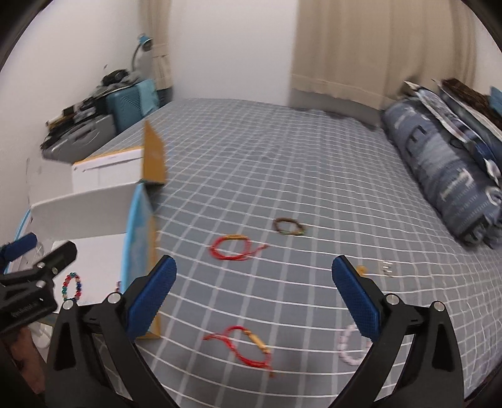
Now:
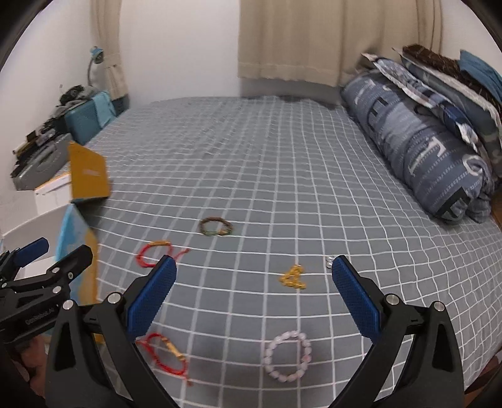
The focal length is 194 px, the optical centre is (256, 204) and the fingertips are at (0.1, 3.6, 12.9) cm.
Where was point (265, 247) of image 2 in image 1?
[334, 249]
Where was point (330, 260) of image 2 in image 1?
[384, 263]
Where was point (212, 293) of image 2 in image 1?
[293, 287]
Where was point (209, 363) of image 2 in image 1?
[292, 353]
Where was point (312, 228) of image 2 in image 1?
[368, 236]
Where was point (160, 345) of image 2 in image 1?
[240, 338]
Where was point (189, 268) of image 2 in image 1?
[270, 263]
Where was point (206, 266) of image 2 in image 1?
[287, 262]
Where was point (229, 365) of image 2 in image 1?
[310, 354]
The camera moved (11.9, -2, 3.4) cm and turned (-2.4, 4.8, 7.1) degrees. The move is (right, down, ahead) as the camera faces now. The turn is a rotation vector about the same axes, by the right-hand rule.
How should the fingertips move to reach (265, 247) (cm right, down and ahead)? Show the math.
Match in image 1: (334, 249)
Lens distortion: too large to triangulate
Depth ≈ 33.7 cm
Right of the camera = (x - centre x) * depth / focal length = (265 - 256) * 33.7 / 194 = 1.6 cm
Down from the camera = (y - centre y) * depth / focal length = (247 - 204) * 33.7 / 194 = 7.5 cm
From the fingertips = (right, down, depth) - fingertips = (1.6, 7.5, 33.7) - (0.1, 3.6, 12.9) = (1.5, 3.9, 20.8) cm
Would the fingertips close on that exact spot? no
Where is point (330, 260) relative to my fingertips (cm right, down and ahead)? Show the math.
Match in image 1: (384, 263)
Lens distortion: too large to triangulate
Depth ≈ 30.8 cm
Right of the camera ≈ 12.7 cm
Down from the camera ≈ 9.6 cm
From the fingertips = (right, down, depth) - fingertips = (12.7, 9.6, 30.8) - (0.1, 3.6, 12.9) = (12.6, 6.0, 17.9) cm
Would the fingertips close on that exact spot? no
